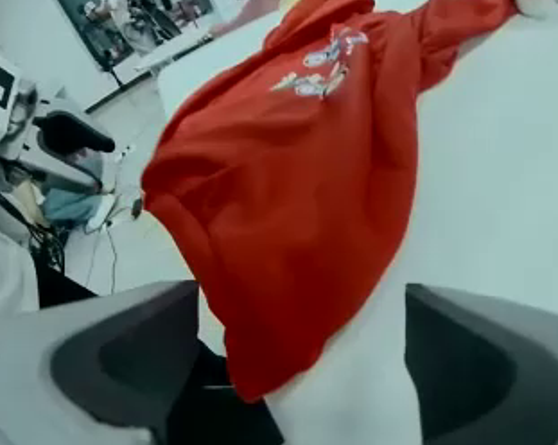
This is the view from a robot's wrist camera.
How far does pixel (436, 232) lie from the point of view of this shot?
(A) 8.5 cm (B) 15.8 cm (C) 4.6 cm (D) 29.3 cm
B
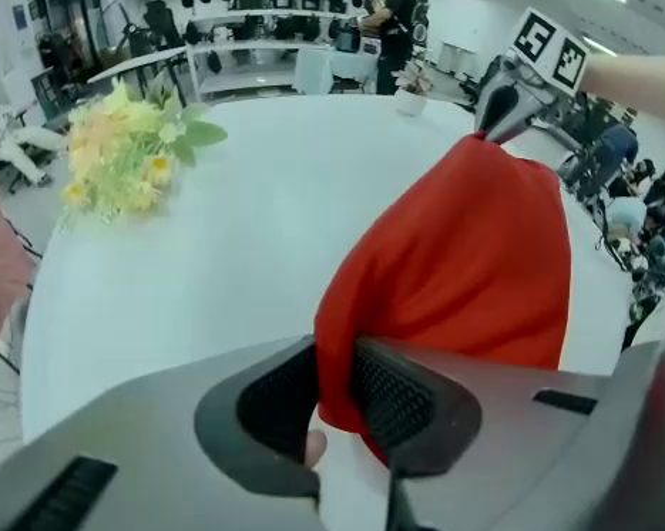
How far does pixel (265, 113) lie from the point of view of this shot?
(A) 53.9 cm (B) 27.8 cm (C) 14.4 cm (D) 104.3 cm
B
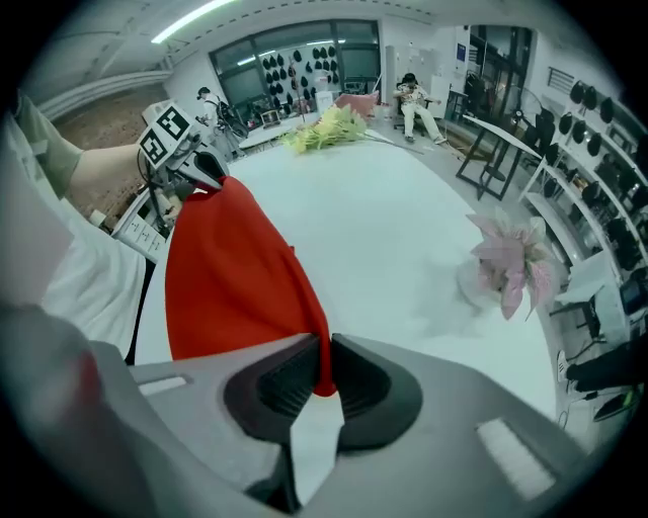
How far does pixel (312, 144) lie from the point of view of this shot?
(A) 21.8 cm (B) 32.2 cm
B
